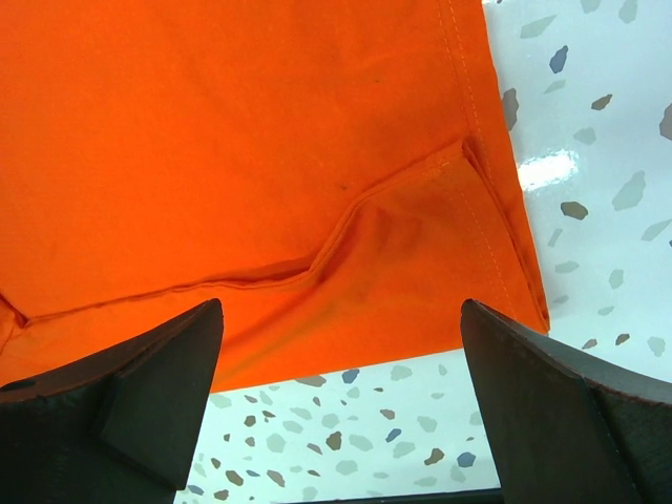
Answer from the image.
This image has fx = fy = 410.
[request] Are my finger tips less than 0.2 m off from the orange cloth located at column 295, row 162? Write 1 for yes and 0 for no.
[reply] 1
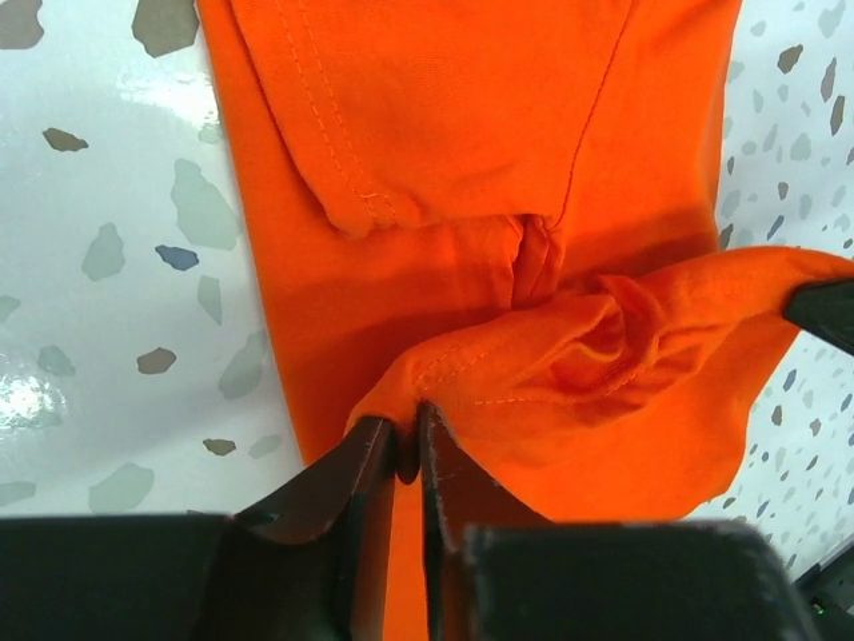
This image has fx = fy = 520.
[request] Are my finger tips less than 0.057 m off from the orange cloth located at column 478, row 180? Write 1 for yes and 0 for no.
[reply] 0
